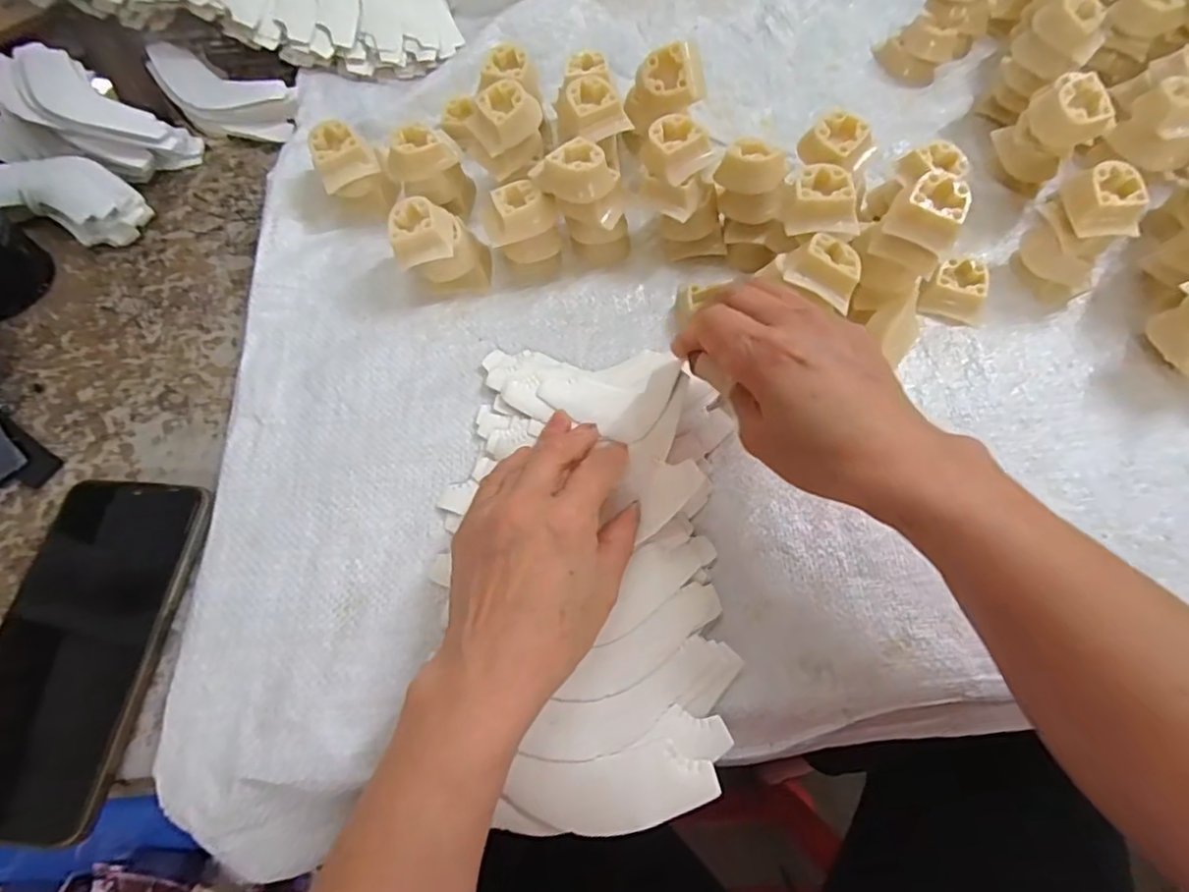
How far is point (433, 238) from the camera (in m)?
0.351
